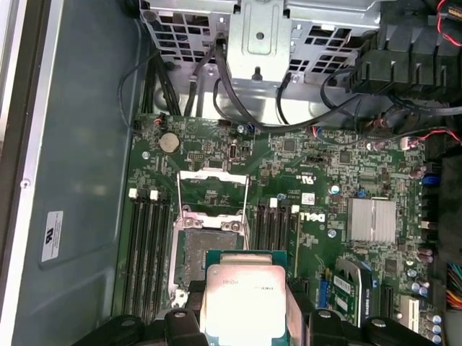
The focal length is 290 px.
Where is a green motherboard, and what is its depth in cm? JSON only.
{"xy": [308, 187], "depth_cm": 29.2}
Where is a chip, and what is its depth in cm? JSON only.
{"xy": [289, 143], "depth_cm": 29.6}
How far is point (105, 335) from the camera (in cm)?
9.4
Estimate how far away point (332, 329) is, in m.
0.098
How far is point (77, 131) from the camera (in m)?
0.195
